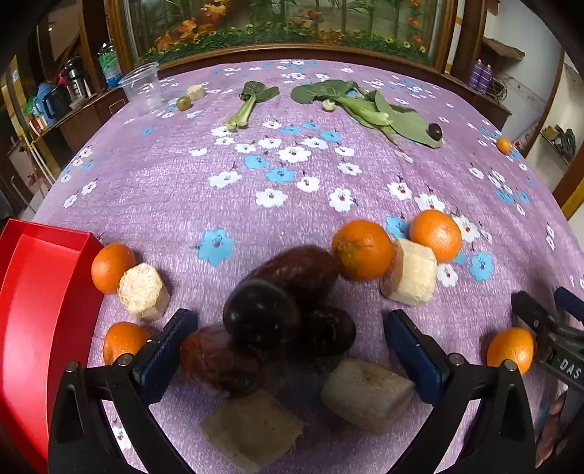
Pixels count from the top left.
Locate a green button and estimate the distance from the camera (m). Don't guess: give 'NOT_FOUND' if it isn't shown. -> NOT_FOUND
Where along the depth axis is the stalk @ (248, 106), counting from the camera in m? A rough figure will do. Don't guess: give 'NOT_FOUND' if it isn't shown. -> 0.23
